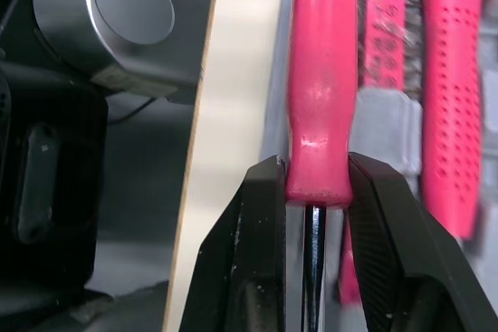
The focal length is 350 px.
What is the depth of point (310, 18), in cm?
9.7
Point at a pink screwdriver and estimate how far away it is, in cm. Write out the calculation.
Location: (320, 52)
Edges: (290, 142), (347, 143)
Span in the image = √((347 − 290)² + (143 − 142)²) = 57 px
Real span ≈ 1.5 cm
Distance = focal length × real span / span in the image = 350 × 1.5 / 57 = 9.2 cm
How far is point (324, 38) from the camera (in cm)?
9.5
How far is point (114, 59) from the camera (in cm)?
22.6
